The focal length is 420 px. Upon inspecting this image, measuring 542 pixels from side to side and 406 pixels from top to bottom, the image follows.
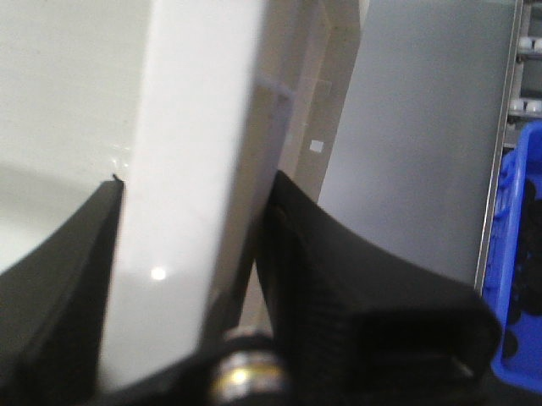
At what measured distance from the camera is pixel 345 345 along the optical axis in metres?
0.059

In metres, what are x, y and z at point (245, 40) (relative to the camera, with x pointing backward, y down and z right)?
(-0.071, -0.025, -0.004)

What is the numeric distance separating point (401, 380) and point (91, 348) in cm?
5.7

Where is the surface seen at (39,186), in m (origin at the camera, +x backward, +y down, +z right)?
(-0.295, -0.001, -0.162)

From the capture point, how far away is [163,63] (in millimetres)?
73

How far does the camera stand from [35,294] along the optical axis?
0.067m

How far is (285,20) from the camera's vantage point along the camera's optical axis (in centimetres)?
8.7

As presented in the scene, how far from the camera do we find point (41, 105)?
29.0 cm

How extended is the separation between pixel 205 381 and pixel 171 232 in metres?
0.026

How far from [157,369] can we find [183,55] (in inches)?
2.14

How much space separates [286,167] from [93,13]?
0.203 meters

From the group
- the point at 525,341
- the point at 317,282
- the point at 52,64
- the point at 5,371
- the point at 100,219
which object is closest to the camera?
the point at 5,371

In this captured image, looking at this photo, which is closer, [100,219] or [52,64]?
[100,219]

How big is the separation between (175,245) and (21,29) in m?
0.289

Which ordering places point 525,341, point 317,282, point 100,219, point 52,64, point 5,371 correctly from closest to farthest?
point 5,371 → point 317,282 → point 100,219 → point 52,64 → point 525,341

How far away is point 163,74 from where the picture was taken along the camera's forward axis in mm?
73

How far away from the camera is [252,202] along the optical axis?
0.092 m

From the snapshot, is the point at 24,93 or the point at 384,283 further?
the point at 24,93

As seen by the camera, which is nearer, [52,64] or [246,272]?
[246,272]

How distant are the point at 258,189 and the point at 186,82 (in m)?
0.031

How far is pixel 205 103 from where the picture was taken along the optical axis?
0.073 m

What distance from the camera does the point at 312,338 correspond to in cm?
7.7

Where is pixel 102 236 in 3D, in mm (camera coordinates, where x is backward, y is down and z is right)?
(-88, 10, -35)
